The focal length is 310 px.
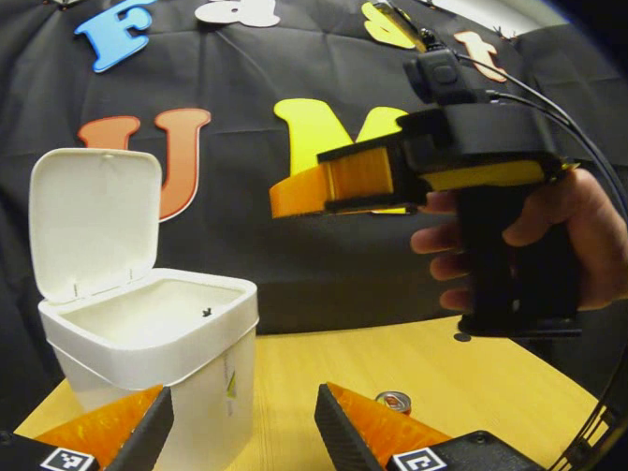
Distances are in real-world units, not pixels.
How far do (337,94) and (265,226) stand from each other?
40.8 cm

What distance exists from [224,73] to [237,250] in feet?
1.590

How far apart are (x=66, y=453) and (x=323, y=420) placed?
114 mm

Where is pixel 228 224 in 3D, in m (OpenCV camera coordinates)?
(-0.179, -0.029, 0.615)

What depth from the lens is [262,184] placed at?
62.6 centimetres

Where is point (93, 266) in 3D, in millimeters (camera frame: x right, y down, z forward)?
(-253, 35, 276)

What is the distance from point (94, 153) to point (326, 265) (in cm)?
53.9

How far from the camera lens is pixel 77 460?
0.040m

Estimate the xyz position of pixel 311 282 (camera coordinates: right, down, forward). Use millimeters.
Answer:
(-5, 121, 681)

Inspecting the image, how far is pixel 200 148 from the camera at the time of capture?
0.588 metres

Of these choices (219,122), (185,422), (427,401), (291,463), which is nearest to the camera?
(185,422)

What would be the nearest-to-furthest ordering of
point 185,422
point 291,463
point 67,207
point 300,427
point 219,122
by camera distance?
1. point 185,422
2. point 67,207
3. point 291,463
4. point 300,427
5. point 219,122

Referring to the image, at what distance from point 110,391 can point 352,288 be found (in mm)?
610

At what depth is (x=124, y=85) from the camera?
53.7cm

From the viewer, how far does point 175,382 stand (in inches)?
7.24

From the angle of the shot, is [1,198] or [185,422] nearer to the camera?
[185,422]

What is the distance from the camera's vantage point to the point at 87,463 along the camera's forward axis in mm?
41

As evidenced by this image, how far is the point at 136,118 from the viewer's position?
54.8cm

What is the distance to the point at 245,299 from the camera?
0.291 m

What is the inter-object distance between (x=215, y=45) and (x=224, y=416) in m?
0.860

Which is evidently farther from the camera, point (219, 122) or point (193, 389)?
point (219, 122)

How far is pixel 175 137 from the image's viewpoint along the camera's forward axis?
0.569 m
